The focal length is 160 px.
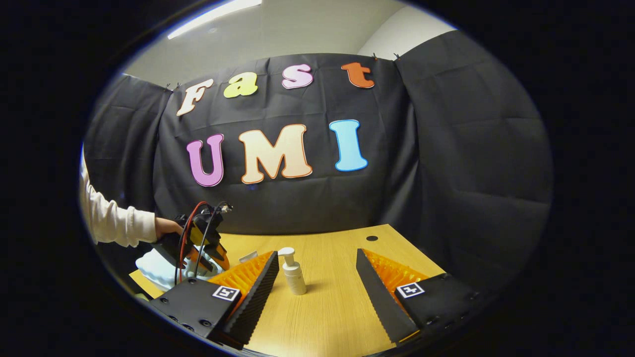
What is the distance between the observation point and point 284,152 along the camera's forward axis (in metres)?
0.785

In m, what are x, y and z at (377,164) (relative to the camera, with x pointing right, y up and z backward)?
(0.317, 0.117, -0.787)

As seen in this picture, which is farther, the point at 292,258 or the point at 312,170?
the point at 312,170

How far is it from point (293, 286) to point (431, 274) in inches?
16.71

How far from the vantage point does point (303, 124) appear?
0.787 m

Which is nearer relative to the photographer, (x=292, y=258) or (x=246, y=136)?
(x=292, y=258)

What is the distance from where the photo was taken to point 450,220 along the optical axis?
59.1 cm

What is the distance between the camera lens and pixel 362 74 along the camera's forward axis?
76.2 centimetres

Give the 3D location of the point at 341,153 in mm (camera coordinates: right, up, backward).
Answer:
(123, 177, -791)

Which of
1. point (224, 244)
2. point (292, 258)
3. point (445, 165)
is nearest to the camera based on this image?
point (292, 258)

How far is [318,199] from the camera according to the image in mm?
808

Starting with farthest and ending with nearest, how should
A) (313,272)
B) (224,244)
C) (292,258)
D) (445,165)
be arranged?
(224,244), (445,165), (313,272), (292,258)

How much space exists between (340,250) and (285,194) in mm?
413

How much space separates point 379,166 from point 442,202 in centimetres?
42.6

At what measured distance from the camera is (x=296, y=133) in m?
0.785

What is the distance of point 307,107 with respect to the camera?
2.567 ft

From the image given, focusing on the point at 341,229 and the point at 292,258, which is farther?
the point at 341,229

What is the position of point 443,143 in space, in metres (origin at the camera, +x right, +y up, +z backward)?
(0.656, 0.242, -0.601)

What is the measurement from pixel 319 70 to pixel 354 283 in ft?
4.031

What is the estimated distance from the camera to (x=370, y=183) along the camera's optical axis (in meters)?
0.799

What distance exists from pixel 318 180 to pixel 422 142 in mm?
657

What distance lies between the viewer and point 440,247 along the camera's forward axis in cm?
63.3

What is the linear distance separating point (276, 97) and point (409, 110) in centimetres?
80.6
